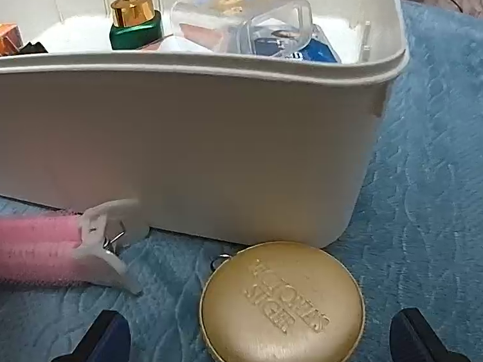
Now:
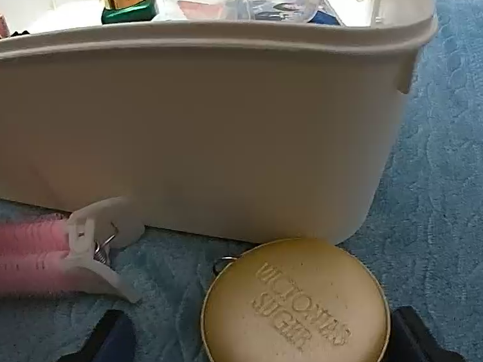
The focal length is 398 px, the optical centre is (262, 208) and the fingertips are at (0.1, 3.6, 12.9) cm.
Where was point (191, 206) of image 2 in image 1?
[192, 209]
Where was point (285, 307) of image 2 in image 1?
[272, 298]
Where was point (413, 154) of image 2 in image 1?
[392, 172]
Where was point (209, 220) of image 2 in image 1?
[207, 224]
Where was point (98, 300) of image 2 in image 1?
[104, 292]
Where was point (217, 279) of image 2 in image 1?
[214, 274]
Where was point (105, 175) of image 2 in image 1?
[110, 176]
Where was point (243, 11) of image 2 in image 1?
[244, 37]
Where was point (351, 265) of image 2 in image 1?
[332, 265]
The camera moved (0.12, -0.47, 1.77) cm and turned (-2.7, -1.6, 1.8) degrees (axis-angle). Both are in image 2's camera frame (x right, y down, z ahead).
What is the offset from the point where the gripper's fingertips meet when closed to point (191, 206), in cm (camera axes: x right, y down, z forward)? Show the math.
Match in image 1: (192, 209)
Lens distortion: small
Without the rotation = (192, 209) rotated by (2.7, 1.6, -1.8) degrees = (203, 192)
Parallax in y = 192 − 206 = -14 px
Pixels from centre = 192 − 208 = -16 px
Depth = (focal length × move down − pixels from centre × move ahead) ÷ parallax = (398 × (-0.47) − (-16) × 1.77) ÷ (-14) = (-187.06 − (-28.32)) ÷ (-14) = -158.74 ÷ (-14) = 11.3 cm
Right of the camera = (x − centre x) × depth ÷ focal length = (191 − 262) × 11.3 ÷ 398 = -2.0 cm
Down from the camera = (y − centre y) × depth ÷ focal length = (206 − 208) × 11.3 ÷ 398 = -0.1 cm
Offset = (right, down, depth) − fingertips = (-2.0, -0.1, 11.3) − (0.1, 3.6, 12.9) = (-2.1, -3.7, -1.6) cm
Would closing now pinch that exact spot? no
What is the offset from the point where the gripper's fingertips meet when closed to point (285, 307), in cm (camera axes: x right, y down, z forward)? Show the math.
Match in image 1: (272, 298)
Lens distortion: small
Without the rotation = (272, 298) rotated by (2.7, 1.6, -1.8) degrees = (285, 278)
Parallax in y = 278 − 307 = -29 px
Pixels from centre = 278 − 208 = 70 px
Depth = (focal length × move down − pixels from centre × move ahead) ÷ parallax = (398 × (-0.47) − 70 × 1.77) ÷ (-29) = (-187.06 − 123.9) ÷ (-29) = -310.96 ÷ (-29) = 10.7 cm
Right of the camera = (x − centre x) × depth ÷ focal length = (285 − 262) × 10.7 ÷ 398 = 0.6 cm
Down from the camera = (y − centre y) × depth ÷ focal length = (307 − 208) × 10.7 ÷ 398 = 2.7 cm
Offset = (right, down, depth) − fingertips = (0.6, 2.7, 10.7) − (0.1, 3.6, 12.9) = (0.5, -0.9, -2.2) cm
Would closing now pinch that exact spot? maybe
